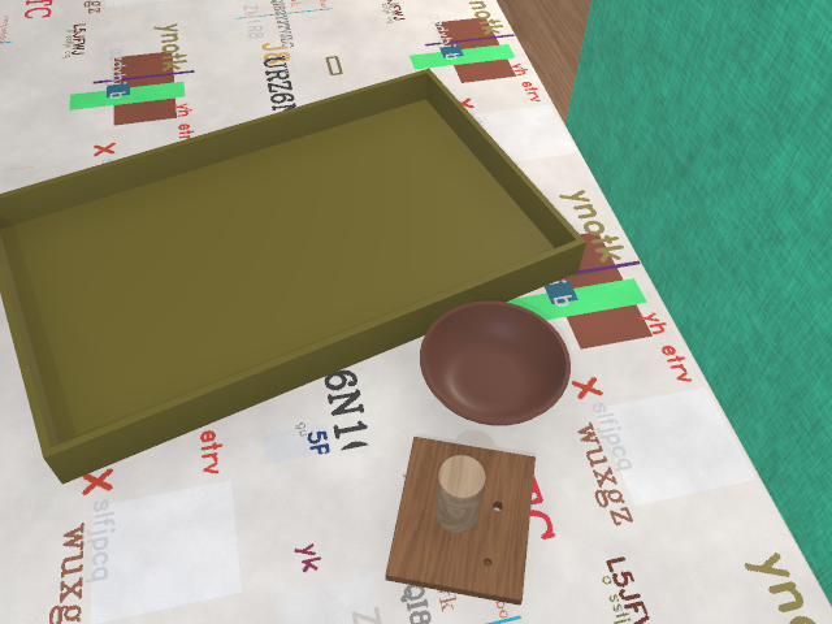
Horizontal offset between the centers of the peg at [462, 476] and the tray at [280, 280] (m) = 0.245
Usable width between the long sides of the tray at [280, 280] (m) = 0.226
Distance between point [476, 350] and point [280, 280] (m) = 0.152
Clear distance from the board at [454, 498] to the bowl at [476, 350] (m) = 0.015
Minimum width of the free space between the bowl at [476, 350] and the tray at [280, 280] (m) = 0.005
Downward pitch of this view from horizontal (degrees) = 51
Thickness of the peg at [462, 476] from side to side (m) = 0.025
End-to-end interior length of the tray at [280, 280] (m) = 0.366
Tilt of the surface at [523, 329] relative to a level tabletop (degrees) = 51
